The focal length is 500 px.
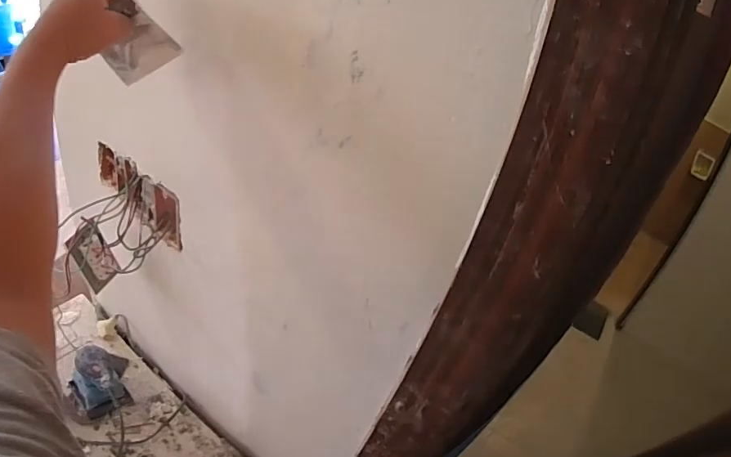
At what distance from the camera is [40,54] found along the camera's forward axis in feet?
1.107

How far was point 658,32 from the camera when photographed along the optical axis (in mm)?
244

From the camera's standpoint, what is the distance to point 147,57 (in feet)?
1.498

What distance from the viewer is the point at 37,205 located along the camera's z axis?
332 millimetres

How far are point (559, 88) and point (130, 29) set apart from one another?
39.0cm

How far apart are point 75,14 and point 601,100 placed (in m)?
0.425

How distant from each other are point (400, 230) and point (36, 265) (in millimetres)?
300

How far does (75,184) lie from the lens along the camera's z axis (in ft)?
2.825

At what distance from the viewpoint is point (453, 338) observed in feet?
1.495

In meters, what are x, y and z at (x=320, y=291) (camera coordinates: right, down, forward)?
(-0.050, 0.072, 0.567)

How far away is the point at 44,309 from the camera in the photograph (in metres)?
0.318

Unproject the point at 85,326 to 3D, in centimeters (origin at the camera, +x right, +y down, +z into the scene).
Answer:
(-65.0, 26.1, 105.3)

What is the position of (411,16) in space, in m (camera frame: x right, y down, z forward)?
(0.038, -0.153, 0.345)

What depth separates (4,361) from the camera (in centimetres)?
22.9

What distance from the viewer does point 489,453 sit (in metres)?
2.022
